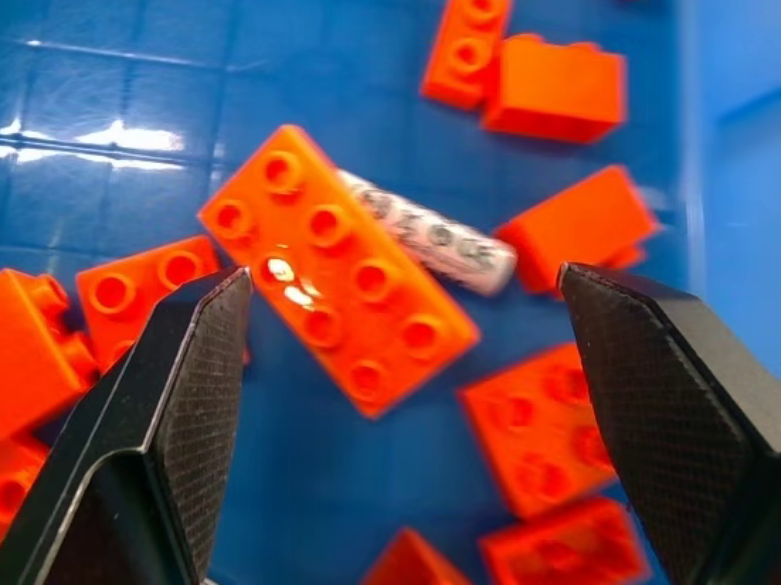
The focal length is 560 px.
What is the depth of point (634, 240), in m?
0.129
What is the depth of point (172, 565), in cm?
6.4
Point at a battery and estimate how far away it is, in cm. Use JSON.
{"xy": [451, 248], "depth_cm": 12.8}
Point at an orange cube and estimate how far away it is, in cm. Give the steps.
Pixel: (530, 415)
Edges: (515, 367), (573, 498)
Size in pixels = sqrt((573 - 515)**2 + (498 - 367)**2) = 143 px
Actual size ~ 3.0 cm
Distance from the camera = focal length * actual size / size in pixels = 560 * 3.0 / 143 = 11.7 cm
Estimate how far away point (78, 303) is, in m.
0.129
